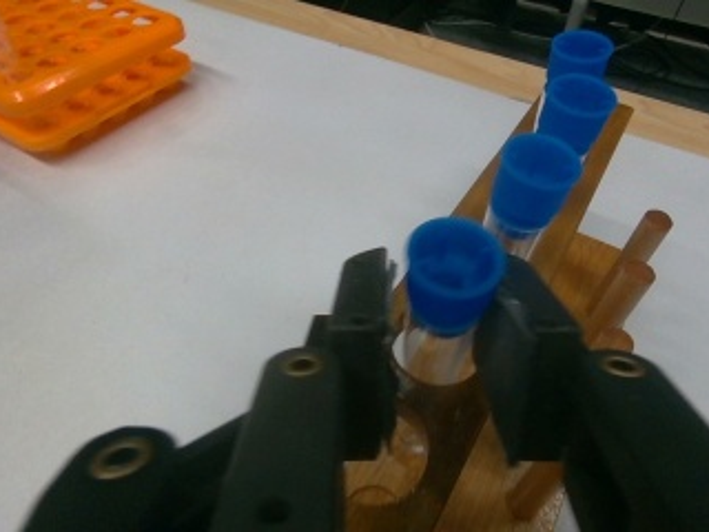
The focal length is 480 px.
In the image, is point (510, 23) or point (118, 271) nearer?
point (118, 271)

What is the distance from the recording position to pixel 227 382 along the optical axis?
203 mm

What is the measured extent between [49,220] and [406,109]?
22.7 centimetres

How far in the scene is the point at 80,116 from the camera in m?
0.296

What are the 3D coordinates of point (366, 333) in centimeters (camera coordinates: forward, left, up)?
(7.5, -0.2, -1.1)

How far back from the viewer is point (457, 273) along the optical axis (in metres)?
0.084

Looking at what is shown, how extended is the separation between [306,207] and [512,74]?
0.247m

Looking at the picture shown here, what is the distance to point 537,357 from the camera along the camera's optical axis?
2.81 inches

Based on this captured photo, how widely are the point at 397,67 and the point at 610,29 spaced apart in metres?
1.813

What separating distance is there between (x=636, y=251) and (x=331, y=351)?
137 mm

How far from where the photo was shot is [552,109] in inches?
4.32

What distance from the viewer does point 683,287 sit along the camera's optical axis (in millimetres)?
228

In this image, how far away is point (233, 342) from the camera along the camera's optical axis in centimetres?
21.6

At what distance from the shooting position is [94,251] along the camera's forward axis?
0.253m

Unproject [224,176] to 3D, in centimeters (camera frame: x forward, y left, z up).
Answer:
(29.0, 7.6, 5.3)

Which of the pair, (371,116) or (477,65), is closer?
(371,116)

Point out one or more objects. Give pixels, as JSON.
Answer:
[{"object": "wooden rack", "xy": [592, 275]}]
